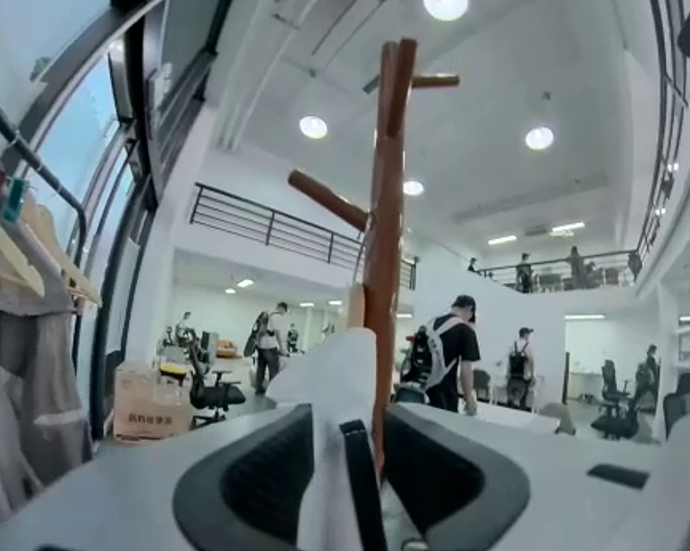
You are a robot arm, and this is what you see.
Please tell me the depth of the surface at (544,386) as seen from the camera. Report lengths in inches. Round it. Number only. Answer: 153
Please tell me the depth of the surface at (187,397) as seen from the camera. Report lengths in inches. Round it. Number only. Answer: 81
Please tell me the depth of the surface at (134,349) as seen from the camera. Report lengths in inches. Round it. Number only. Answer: 91
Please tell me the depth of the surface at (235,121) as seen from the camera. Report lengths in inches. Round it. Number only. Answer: 148
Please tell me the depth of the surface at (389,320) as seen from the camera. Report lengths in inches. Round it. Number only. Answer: 7
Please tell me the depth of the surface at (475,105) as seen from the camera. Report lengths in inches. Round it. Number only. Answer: 131
